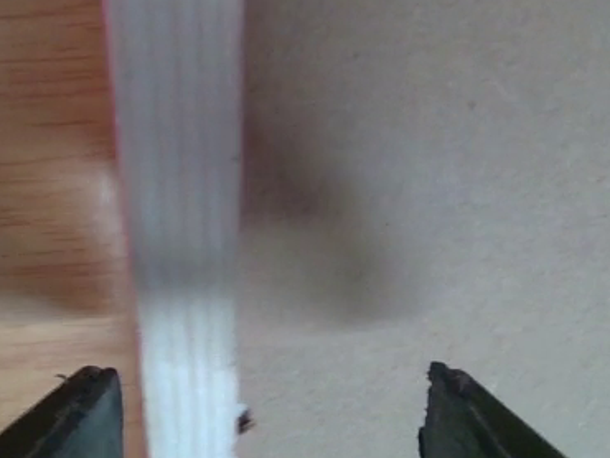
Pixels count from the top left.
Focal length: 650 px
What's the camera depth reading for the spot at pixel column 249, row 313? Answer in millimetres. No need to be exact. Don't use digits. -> One hundred ten millimetres.
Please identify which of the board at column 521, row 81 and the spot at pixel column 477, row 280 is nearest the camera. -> The board at column 521, row 81.
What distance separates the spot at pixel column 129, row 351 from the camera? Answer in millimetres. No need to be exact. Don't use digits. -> One hundred twelve millimetres.
